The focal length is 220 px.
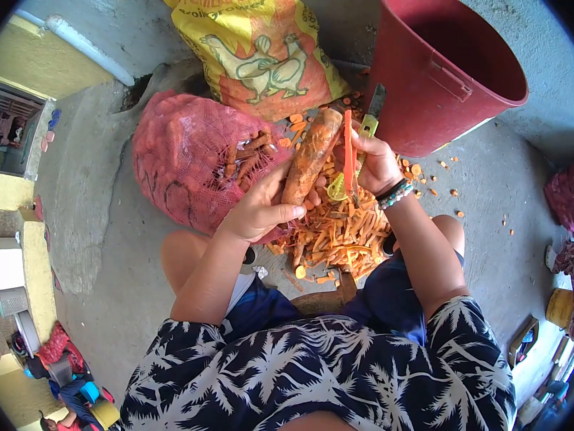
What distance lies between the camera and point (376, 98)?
25.9 centimetres

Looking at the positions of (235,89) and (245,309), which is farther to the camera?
(235,89)

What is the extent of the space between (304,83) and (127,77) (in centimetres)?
124.2

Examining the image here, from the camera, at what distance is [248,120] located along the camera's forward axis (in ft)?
2.288

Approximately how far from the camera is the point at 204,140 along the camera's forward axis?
2.068ft

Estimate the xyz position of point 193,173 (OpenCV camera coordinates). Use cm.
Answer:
(-28.7, -12.9, 62.9)

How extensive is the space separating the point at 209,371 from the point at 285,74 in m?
0.720

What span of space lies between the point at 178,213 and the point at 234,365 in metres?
0.608

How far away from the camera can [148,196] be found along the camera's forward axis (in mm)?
688

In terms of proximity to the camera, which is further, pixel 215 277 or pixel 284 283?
pixel 284 283

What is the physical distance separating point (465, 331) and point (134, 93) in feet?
6.229

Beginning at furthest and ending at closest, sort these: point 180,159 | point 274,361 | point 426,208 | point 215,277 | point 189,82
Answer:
point 189,82, point 426,208, point 180,159, point 215,277, point 274,361

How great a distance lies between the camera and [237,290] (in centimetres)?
39.5

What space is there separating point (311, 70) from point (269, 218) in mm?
605

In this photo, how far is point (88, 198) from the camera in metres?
0.959

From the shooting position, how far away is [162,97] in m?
0.699

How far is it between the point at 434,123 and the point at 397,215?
368 mm

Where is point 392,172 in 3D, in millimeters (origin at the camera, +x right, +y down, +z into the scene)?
(146, -60, 278)

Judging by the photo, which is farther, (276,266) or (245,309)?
(276,266)

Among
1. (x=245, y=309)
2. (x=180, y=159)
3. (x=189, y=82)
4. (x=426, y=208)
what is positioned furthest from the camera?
(x=189, y=82)

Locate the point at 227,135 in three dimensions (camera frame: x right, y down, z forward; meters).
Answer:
(-0.182, -0.249, 0.634)

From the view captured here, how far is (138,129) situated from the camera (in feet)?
2.007

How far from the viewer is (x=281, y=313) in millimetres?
420
